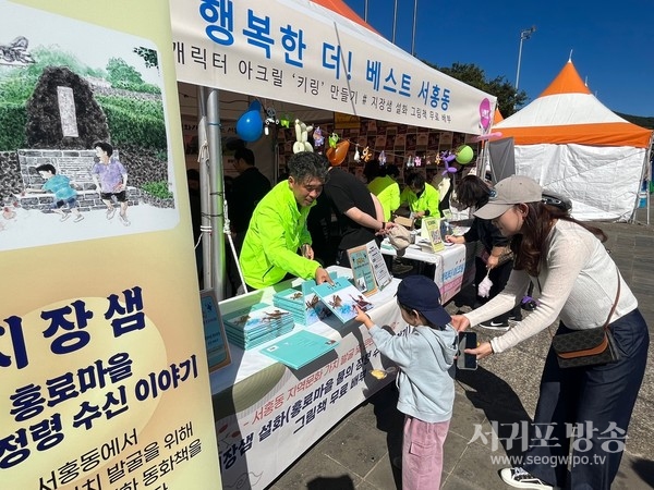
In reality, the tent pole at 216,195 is 0.06 meters wide.
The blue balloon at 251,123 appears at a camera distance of 2.35 meters.
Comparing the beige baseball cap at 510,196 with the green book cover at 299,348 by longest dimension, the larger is the green book cover.
